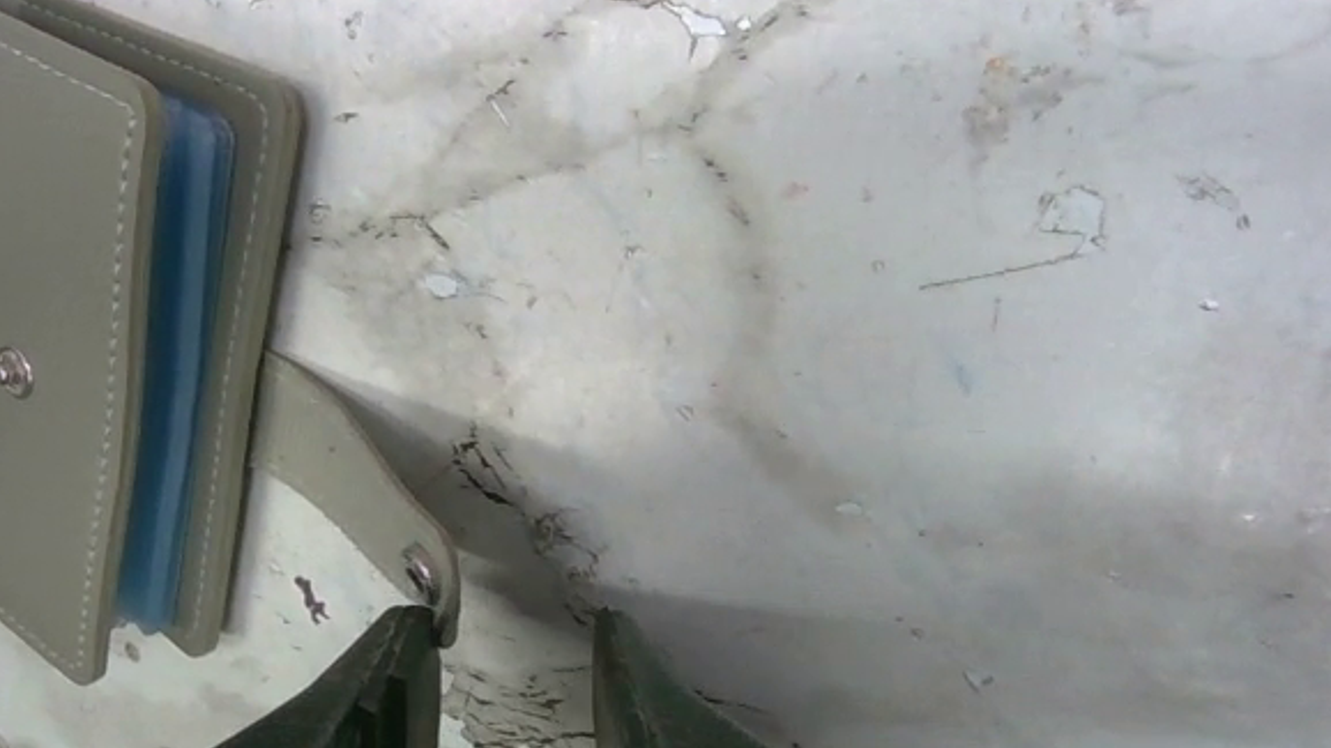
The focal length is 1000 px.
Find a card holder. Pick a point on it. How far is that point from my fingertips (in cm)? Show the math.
Where the fingertips would meet: at (514, 632), depth ≈ 14.9 cm
Card holder: at (31, 95), depth ≈ 13.7 cm
Ahead = object depth - fingertip depth = 13.7 - 14.9 = -1.2 cm
Right of the fingertips ≈ -6.7 cm
Down from the fingertips ≈ -7.6 cm
Straight-line distance = √(ahead² + right² + down²) = √((-1.2)² + (-6.7)² + (-7.6)²) = 10.2 cm
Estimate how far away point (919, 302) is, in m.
0.12
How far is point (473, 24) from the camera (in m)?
0.13
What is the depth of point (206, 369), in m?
0.16
